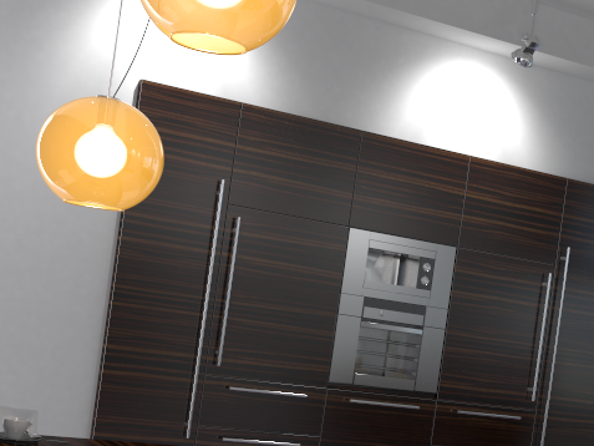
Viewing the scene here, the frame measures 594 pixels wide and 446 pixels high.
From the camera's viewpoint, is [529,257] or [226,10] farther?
[529,257]

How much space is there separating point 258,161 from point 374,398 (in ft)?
5.39

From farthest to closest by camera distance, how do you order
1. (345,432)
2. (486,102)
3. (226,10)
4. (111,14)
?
(486,102) > (345,432) > (111,14) > (226,10)

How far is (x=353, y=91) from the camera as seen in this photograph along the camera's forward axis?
22.7ft

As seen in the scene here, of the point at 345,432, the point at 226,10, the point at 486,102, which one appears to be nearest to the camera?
the point at 226,10

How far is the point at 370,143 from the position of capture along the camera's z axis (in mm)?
6882

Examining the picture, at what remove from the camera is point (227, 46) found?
8.55 feet

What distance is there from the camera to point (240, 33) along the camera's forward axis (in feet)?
7.90

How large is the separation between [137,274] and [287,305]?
0.94m

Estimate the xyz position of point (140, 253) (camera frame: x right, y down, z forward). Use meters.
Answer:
(-0.88, 0.18, 6.26)

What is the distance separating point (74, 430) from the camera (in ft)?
20.1

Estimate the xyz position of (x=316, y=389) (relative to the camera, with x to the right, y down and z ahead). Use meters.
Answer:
(0.12, 1.02, 6.69)

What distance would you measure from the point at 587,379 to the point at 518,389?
58cm

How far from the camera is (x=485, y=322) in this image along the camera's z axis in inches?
284

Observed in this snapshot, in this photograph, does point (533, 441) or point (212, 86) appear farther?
point (533, 441)

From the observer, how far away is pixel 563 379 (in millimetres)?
7469

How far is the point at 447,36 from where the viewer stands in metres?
7.11

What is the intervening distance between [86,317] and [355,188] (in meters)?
1.82

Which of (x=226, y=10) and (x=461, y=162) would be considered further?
(x=461, y=162)

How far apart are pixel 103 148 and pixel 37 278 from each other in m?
3.21

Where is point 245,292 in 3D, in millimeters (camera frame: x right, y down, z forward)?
(-300, 409, 6515)

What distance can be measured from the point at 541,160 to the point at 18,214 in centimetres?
349

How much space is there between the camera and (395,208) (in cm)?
695
